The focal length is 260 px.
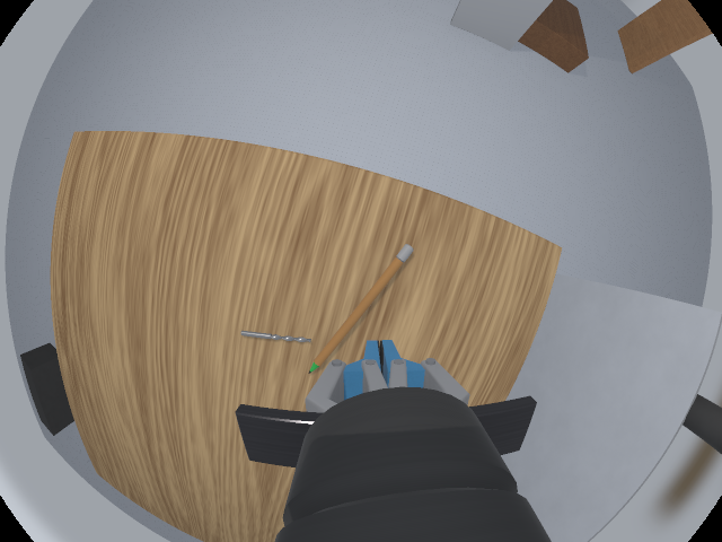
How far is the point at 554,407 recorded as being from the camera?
37.8 cm

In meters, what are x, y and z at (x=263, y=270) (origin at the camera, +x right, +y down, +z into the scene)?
(-0.086, -0.001, 0.222)

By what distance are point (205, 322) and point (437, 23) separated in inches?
69.32

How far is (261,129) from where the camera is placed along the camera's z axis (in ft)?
3.512

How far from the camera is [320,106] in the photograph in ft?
3.487

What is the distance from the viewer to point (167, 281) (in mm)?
222

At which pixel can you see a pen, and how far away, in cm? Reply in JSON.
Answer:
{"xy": [362, 306], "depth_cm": 21.7}

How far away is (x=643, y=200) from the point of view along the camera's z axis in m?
1.115

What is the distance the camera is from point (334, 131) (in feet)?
3.540

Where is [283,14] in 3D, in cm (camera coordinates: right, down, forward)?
(-45.2, -150.2, 97.7)

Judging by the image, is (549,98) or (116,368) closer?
(116,368)

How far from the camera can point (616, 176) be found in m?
1.099

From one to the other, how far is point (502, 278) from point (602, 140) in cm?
191.0

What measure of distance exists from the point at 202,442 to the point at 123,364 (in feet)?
0.482

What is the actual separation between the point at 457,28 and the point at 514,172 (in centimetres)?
93.7

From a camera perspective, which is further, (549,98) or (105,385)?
(549,98)

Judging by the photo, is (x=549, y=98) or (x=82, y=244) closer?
(x=82, y=244)

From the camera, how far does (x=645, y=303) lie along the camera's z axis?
24.2 centimetres
